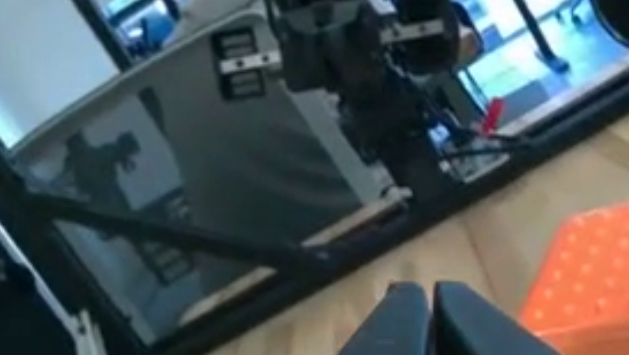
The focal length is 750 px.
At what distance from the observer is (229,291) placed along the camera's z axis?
32.97 inches

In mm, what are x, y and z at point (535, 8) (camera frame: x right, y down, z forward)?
(1168, -891, 3886)

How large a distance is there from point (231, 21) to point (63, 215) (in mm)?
312

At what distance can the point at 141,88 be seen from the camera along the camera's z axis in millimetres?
966

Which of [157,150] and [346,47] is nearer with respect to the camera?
[346,47]

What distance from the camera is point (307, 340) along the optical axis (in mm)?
671

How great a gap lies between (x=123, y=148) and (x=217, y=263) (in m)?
0.22

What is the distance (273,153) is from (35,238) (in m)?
0.32

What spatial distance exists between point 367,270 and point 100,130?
0.42m

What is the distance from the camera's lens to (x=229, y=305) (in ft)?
2.67

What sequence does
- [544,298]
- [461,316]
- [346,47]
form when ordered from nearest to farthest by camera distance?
1. [461,316]
2. [544,298]
3. [346,47]

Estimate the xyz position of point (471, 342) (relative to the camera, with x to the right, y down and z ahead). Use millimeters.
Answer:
(18, 19, 86)

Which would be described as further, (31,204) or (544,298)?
(31,204)

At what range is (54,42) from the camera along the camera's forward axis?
3396 millimetres

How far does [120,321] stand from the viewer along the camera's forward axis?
803 millimetres

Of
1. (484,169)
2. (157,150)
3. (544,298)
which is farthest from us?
(157,150)

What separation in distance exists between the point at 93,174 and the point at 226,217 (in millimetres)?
175

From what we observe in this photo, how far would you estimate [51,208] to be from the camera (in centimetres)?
77.1

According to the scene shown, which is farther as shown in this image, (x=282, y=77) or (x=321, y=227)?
(x=321, y=227)

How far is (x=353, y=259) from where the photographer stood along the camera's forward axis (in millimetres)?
758

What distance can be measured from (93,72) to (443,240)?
2963 mm

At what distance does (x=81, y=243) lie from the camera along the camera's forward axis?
2.631 ft

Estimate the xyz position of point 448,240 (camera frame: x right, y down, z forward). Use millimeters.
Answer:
(125, 59, 689)
